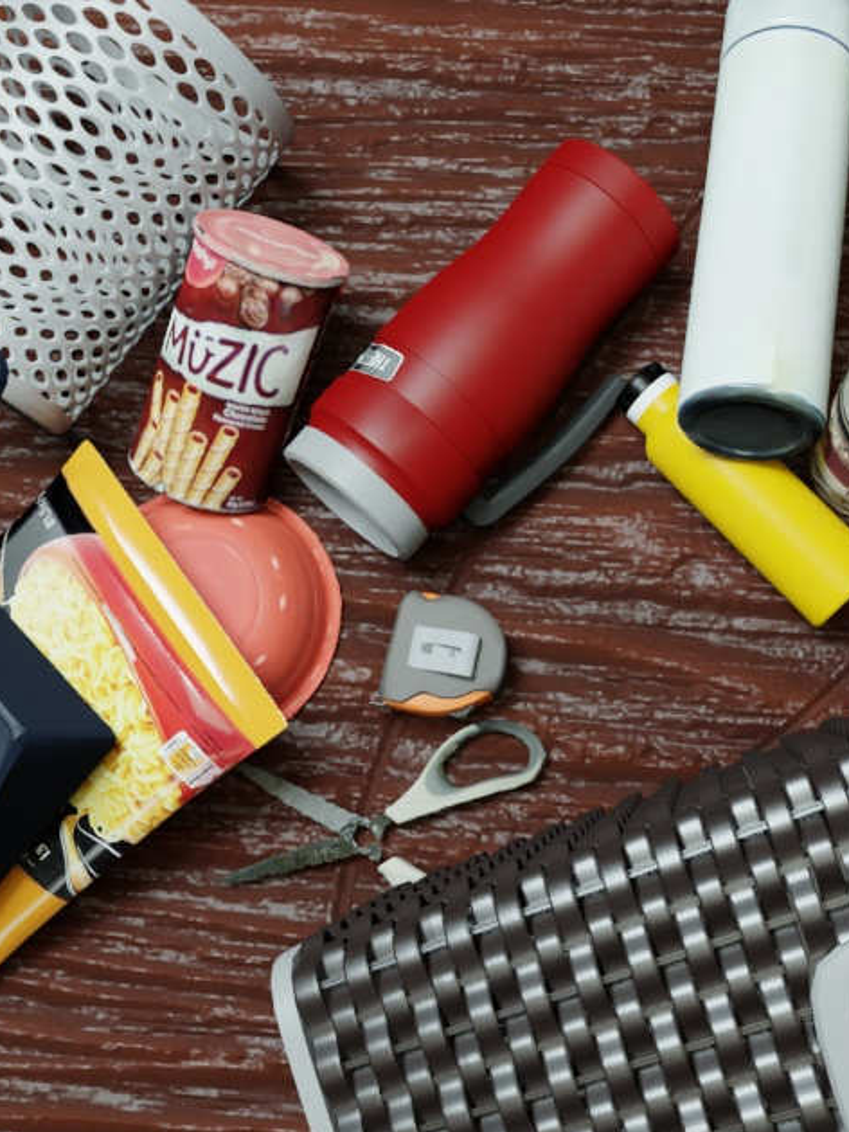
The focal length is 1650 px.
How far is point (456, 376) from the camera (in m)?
0.736
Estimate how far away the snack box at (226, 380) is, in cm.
75.8
